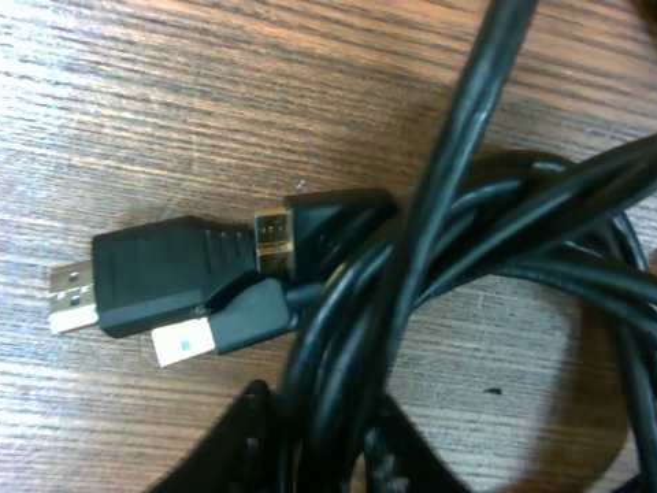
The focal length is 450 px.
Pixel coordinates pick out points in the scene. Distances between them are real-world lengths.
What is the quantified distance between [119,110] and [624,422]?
0.501 feet

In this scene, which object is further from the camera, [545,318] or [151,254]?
[545,318]

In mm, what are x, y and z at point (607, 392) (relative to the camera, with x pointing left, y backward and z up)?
(-77, -122, -40)

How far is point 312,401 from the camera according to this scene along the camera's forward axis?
0.264ft

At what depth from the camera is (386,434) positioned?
0.07 m

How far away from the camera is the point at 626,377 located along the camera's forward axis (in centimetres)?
11.1

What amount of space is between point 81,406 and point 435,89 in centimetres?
11.0

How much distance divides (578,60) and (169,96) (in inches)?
3.62

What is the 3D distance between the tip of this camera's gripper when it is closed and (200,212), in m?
0.05

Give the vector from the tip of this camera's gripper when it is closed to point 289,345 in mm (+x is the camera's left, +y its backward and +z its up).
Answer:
(7, -12, 10)

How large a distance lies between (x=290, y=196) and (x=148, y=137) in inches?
1.28

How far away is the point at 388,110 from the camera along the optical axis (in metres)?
0.10

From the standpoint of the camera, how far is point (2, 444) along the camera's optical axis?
0.338 ft

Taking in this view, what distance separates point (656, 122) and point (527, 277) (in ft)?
0.17

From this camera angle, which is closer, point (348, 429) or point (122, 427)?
point (348, 429)

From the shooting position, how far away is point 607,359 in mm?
120

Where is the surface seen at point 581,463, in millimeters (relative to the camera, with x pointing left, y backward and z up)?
(-72, -126, -62)

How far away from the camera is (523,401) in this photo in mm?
120

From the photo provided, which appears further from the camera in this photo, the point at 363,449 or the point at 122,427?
the point at 122,427

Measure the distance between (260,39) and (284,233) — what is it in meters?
0.04

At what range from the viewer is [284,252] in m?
0.09

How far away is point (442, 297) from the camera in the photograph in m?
0.11

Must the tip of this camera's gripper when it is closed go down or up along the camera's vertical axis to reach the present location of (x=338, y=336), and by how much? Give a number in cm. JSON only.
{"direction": "up", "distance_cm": 1.8}

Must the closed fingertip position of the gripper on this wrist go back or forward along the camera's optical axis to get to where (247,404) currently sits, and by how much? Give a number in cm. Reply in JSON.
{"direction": "back", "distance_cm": 1.7}

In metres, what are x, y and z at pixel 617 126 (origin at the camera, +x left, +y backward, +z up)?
(-0.069, -0.107, 0.029)
